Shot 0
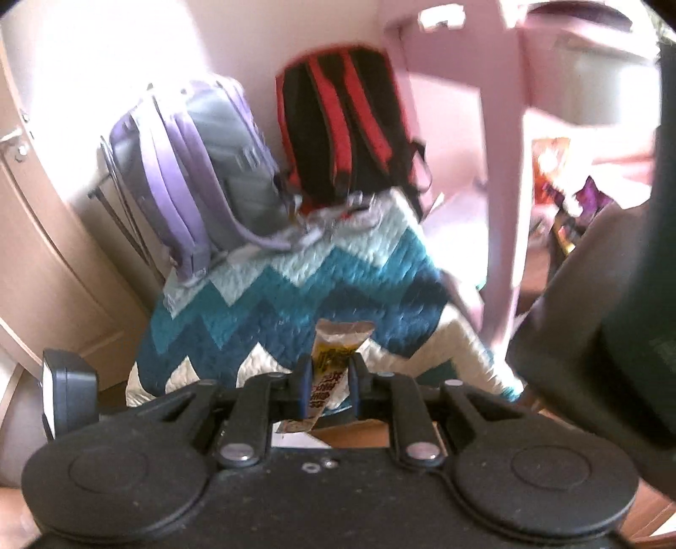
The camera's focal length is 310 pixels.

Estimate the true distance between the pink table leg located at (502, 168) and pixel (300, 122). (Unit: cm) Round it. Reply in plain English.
Straight-line distance, the pink table leg located at (502, 168) to pixel (300, 122): 45 cm.

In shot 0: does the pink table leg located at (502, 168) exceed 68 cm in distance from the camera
Nope

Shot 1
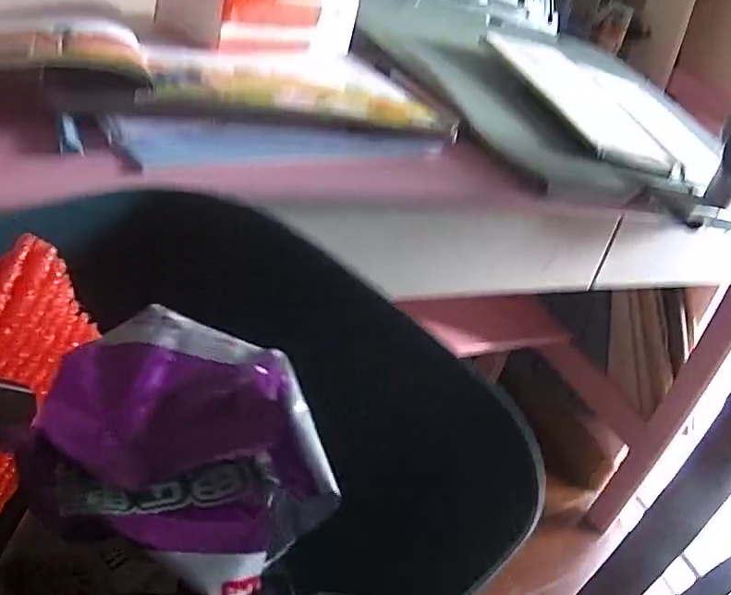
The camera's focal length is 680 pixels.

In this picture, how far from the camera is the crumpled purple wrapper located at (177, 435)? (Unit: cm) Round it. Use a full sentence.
The crumpled purple wrapper located at (177, 435) is at a depth of 10 cm.

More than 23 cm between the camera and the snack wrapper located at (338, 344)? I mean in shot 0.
Nope

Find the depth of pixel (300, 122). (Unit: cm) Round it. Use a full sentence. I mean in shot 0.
The picture puts pixel (300, 122) at a depth of 60 cm.

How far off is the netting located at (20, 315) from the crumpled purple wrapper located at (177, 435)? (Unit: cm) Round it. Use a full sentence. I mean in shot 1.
A string stretched from the crumpled purple wrapper located at (177, 435) to the netting located at (20, 315) would measure 8 cm.

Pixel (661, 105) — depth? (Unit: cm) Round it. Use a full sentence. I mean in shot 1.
The range from the camera to pixel (661, 105) is 70 cm.

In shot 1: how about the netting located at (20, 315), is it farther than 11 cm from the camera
Yep

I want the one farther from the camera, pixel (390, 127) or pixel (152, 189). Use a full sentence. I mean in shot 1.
Between pixel (390, 127) and pixel (152, 189), the more distant from the lens is pixel (390, 127).

